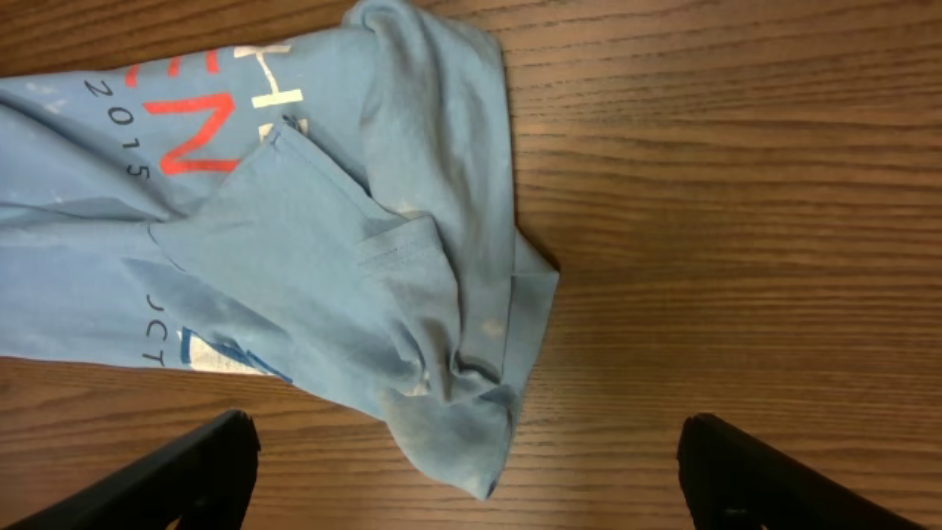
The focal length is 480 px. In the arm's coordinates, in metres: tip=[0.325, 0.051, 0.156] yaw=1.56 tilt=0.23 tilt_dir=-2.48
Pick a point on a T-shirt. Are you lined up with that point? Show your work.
T-shirt: at (256, 190)
Spot straight below the gripper: (512, 258)
Gap right in the picture ≈ -0.130 m
Gap up in the picture ≈ 0.033 m
Picture right, in the arm's axes = (cos(yaw), sin(yaw)) = (cos(1.56), sin(1.56)) = (0.011, 1.000)
Picture up, in the arm's axes = (-sin(yaw), cos(yaw)) = (-1.000, 0.011)
Move = gap right × picture right + gap up × picture up = -0.130 × (0.011, 1.000) + 0.033 × (-1.000, 0.011) = (-0.034, -0.130) m
Goal = tip + move = (0.325, 0.051) + (-0.034, -0.130) = (0.291, -0.079) m
Length of the move = √((-0.034)² + (-0.130)²) = 0.134 m
Lined up (within 0.02 m)? 0.134 ≥ 0.02, so no
